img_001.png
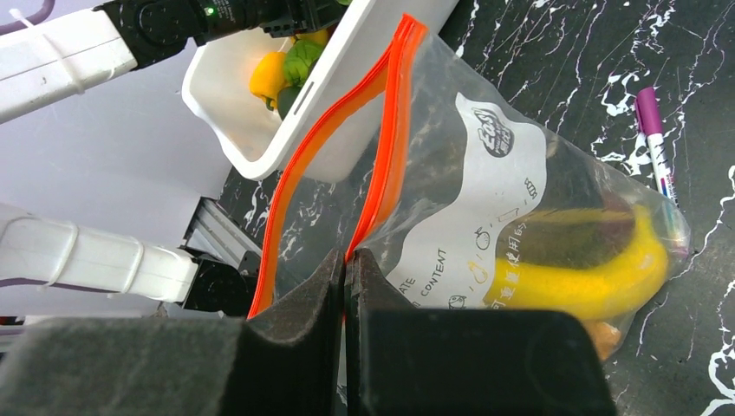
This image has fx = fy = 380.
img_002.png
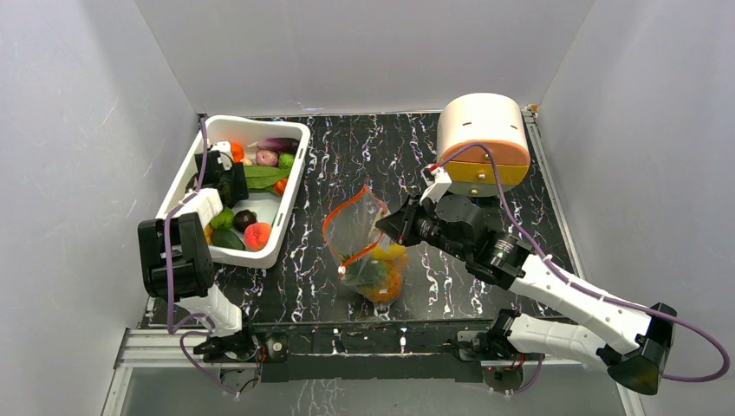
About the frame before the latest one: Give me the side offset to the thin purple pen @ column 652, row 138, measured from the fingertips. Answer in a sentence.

That's 24.1 centimeters right.

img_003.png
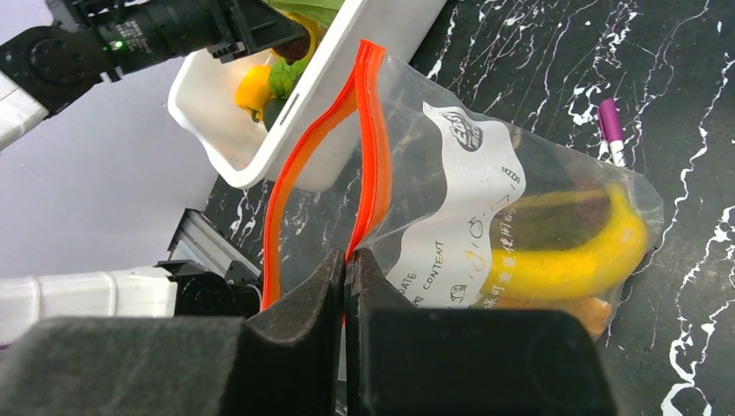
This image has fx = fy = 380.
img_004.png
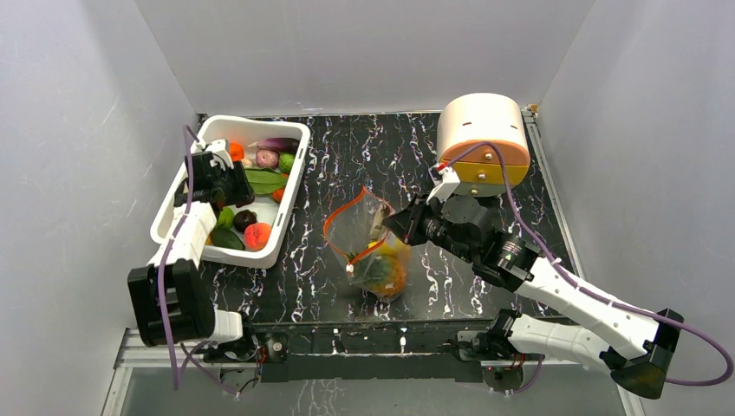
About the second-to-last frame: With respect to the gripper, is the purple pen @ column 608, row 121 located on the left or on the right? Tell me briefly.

From what I can see, right.

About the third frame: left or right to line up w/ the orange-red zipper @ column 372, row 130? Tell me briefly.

Confirmed: right.

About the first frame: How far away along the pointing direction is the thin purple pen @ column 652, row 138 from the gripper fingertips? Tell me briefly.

Looks like 15.1 centimeters.

